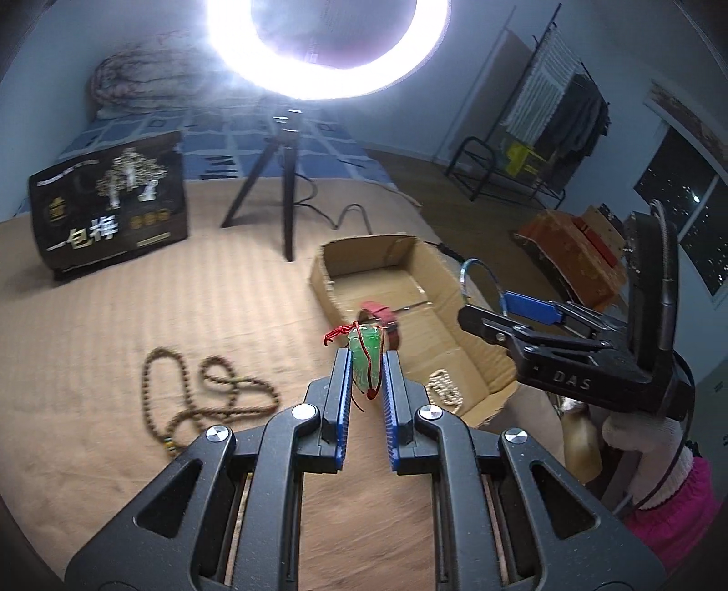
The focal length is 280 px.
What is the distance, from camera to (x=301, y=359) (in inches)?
11.41

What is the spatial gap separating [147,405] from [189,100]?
1.010 meters

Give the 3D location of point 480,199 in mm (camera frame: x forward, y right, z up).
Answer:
(1849, 842, 633)

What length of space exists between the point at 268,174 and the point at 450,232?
3.307ft

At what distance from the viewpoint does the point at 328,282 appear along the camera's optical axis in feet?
0.957

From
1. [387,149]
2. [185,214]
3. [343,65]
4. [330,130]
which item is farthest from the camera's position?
[387,149]

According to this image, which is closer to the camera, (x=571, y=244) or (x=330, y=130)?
(x=330, y=130)

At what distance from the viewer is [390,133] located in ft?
5.713

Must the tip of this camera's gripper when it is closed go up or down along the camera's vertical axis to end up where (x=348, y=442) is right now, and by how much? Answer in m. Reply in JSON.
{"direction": "down", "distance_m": 0.118}

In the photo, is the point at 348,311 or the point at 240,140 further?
the point at 240,140

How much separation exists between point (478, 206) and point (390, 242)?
1603 mm

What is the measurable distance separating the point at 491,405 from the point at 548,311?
0.460ft

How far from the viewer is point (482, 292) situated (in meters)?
1.073

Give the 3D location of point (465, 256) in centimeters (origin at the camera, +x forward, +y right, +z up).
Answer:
(122.1, 46.1, 13.6)

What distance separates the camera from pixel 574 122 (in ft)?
4.544

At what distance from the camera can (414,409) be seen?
8.0 centimetres

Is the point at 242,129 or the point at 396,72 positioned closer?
the point at 396,72

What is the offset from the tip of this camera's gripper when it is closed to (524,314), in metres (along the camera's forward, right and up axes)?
(0.086, 0.140, 0.010)

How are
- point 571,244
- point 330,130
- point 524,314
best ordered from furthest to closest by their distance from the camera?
1. point 571,244
2. point 330,130
3. point 524,314

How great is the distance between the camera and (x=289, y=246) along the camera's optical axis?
382mm

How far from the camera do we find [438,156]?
203.7 cm

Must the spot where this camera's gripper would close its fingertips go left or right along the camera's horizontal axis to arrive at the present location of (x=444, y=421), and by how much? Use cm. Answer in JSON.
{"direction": "right", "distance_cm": 2.3}

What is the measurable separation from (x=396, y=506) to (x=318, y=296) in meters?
0.257

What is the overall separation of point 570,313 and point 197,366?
34.8 centimetres

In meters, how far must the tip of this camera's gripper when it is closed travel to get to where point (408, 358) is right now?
0.215

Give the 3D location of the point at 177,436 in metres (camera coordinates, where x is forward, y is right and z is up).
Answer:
(0.186, -0.171, -0.137)

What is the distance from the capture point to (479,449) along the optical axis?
0.205 ft
